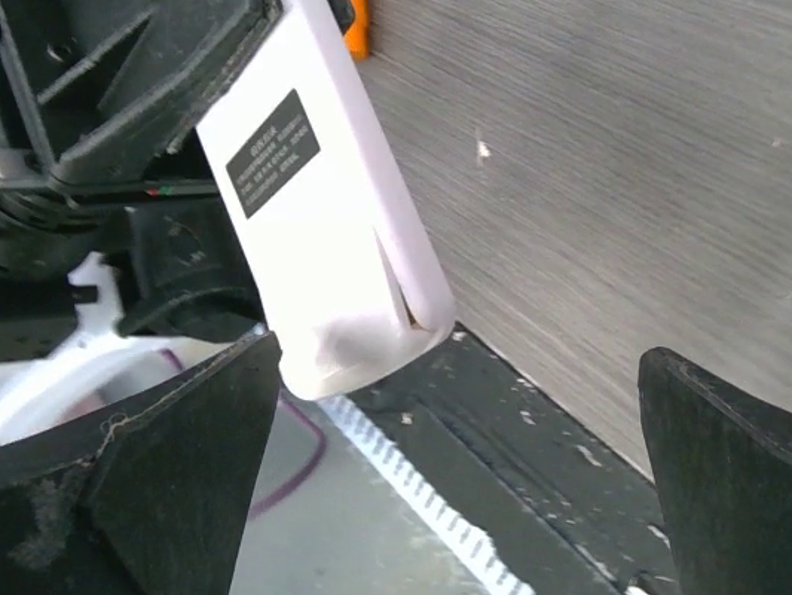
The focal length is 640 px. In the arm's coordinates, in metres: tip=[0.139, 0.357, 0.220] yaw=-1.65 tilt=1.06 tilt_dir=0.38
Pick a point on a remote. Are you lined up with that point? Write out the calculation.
Remote: at (311, 180)
Where the gripper would land, going straight down: (723, 327)
Error right in the picture ~ -0.027 m
Error up in the picture ~ 0.042 m
Picture right, in the arm's axes = (cos(yaw), sin(yaw)) = (cos(-1.65), sin(-1.65)) = (-0.079, -0.997)
Picture up, in the arm's axes = (-sin(yaw), cos(yaw)) = (0.997, -0.079)
Move = error right * picture right + error up * picture up = -0.027 * (-0.079, -0.997) + 0.042 * (0.997, -0.079) = (0.044, 0.024) m
Target = tip + move = (0.139, 0.357) + (0.044, 0.024) = (0.183, 0.381) m
Distance to move = sqrt(0.044**2 + 0.024**2) = 0.050 m
Lined up (within 0.02 m)? 0.050 >= 0.02, so no
